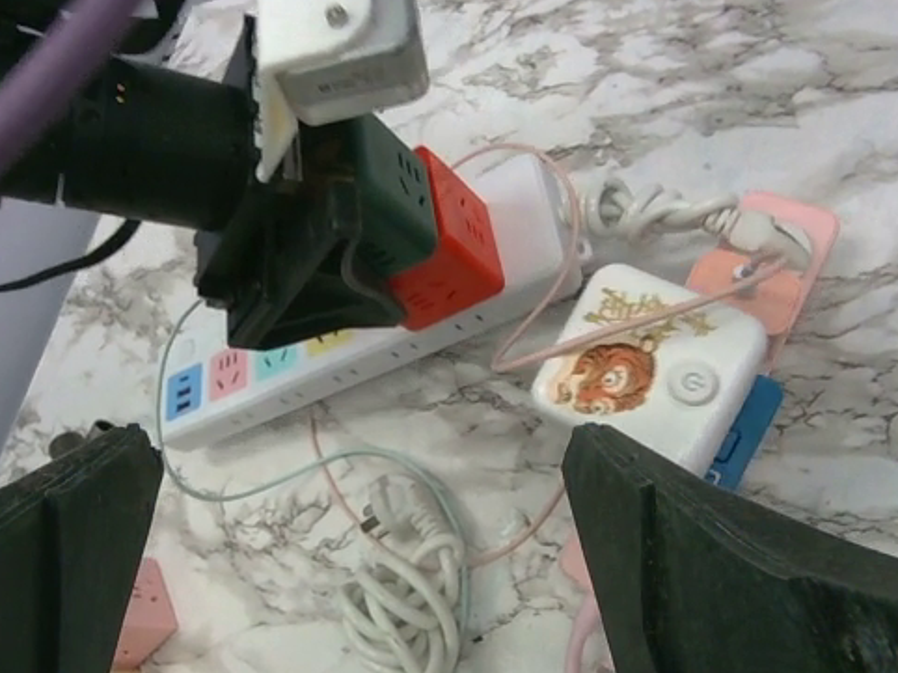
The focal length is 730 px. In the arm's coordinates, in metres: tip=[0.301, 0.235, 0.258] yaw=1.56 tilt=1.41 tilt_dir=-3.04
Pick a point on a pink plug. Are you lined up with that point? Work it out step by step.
Pink plug: pixel (151, 623)
Spot straight below the gripper: (667, 609)
Gap right in the picture ≈ -0.314 m
Gap up in the picture ≈ 0.017 m
Picture right, in the arm's axes = (cos(yaw), sin(yaw)) = (cos(1.56), sin(1.56)) = (0.011, 1.000)
Picture up, in the arm's axes = (-sin(yaw), cos(yaw)) = (-1.000, 0.011)
Move = gap right × picture right + gap up × picture up = -0.314 × (0.011, 1.000) + 0.017 × (-1.000, 0.011) = (-0.020, -0.314) m
Target = tip + move = (0.301, 0.235) + (-0.020, -0.314) = (0.281, -0.079) m
Length of the move = √((-0.020)² + (-0.314)²) = 0.315 m
Lined up (within 0.02 m)? 0.315 ≥ 0.02, so no
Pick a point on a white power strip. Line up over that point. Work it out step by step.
White power strip: pixel (222, 392)
Spot straight below the gripper: (667, 609)
Gap right in the picture ≈ -0.221 m
Gap up in the picture ≈ 0.137 m
Picture right, in the arm's axes = (cos(yaw), sin(yaw)) = (cos(1.56), sin(1.56)) = (0.011, 1.000)
Picture up, in the arm's axes = (-sin(yaw), cos(yaw)) = (-1.000, 0.011)
Move = gap right × picture right + gap up × picture up = -0.221 × (0.011, 1.000) + 0.137 × (-1.000, 0.011) = (-0.139, -0.219) m
Target = tip + move = (0.301, 0.235) + (-0.139, -0.219) = (0.162, 0.016) m
Length of the move = √((-0.139)² + (-0.219)²) = 0.259 m
Lined up before the move (within 0.02 m)? 0.259 ≥ 0.02, so no
